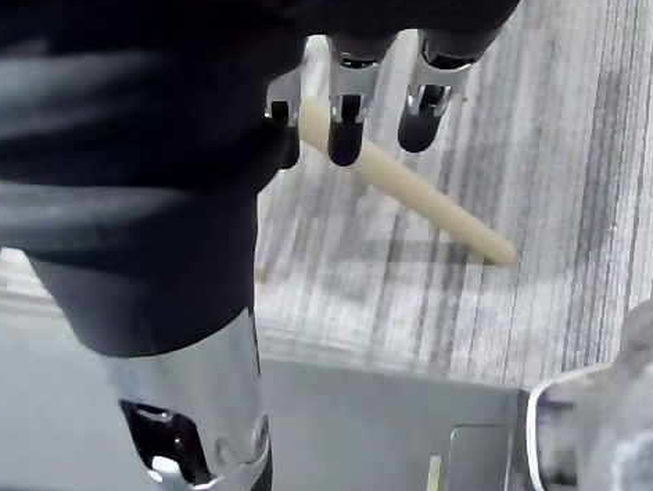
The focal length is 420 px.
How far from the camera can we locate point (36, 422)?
0.131 meters

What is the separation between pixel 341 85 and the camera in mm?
158

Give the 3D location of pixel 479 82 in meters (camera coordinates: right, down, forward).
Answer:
(0.176, -0.191, 0.511)

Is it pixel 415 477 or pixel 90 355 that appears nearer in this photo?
pixel 90 355

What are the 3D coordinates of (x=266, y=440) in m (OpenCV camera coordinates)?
(-0.011, 0.036, 0.076)

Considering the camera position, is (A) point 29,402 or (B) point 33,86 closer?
(B) point 33,86

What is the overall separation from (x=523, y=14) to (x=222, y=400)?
566 mm

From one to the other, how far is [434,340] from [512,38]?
0.350 meters

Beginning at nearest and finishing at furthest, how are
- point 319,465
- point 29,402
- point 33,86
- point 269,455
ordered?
point 33,86 → point 269,455 → point 29,402 → point 319,465

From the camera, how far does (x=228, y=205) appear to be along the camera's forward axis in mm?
53

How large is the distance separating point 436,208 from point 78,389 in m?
0.307

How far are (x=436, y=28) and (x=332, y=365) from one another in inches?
7.41

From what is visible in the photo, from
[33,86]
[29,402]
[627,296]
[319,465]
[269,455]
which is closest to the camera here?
[33,86]

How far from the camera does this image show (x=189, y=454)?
0.063 metres

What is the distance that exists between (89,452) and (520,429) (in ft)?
1.188

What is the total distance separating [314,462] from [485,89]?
0.448 metres

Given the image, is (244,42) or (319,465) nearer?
(244,42)

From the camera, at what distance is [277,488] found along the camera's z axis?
0.662 ft

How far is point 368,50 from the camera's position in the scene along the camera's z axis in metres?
0.129

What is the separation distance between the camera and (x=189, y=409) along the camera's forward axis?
0.060 metres

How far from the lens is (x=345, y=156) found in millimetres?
191

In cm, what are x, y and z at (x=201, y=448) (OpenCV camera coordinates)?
(-1.9, 3.1, 6.4)

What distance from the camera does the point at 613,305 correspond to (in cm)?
36.9
